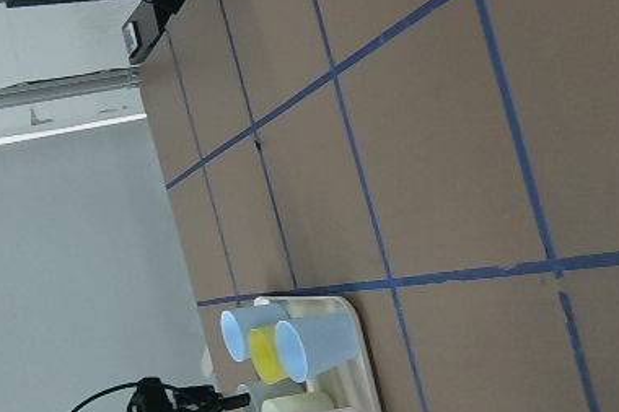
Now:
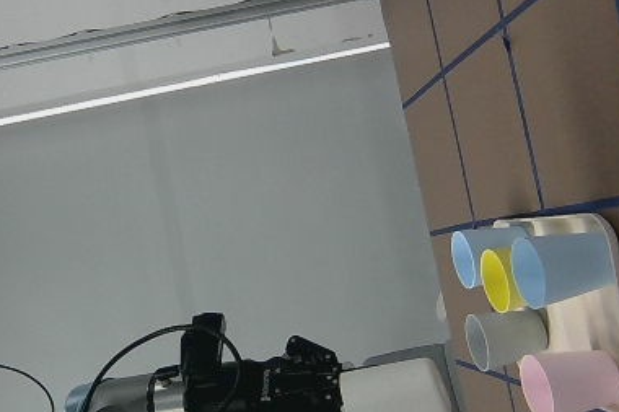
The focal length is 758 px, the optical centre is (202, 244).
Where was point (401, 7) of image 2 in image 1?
[160, 100]
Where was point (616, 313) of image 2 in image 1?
[362, 380]
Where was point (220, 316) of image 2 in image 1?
moved
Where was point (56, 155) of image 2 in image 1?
out of view
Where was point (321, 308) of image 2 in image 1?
[92, 373]
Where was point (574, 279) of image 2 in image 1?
[328, 355]
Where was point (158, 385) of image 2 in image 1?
moved
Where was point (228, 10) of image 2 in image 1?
out of view
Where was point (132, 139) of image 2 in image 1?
out of view
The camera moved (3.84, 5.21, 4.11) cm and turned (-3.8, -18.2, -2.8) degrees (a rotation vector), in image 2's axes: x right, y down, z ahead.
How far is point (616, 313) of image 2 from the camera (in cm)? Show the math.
In image 1: (362, 380)
Lens distortion: small
With the camera's turn undone = (362, 380) rotated by (3.8, 18.2, 2.8) degrees = (631, 357)
Shift in y = 357 - 313 = 44 px
Pixels from centre = 357 - 244 = 113 px
Depth = (focal length · move down - pixels from centre · move ahead) / shift = (758 · 5.21 - 113 · 4.11) / 44 = (3949.18 - 464.43) / 44 = 3484.75 / 44 = 79.2 cm
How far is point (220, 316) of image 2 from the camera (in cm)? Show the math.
In image 1: it moved, so can't triangulate
Depth ≈ 79.7 cm
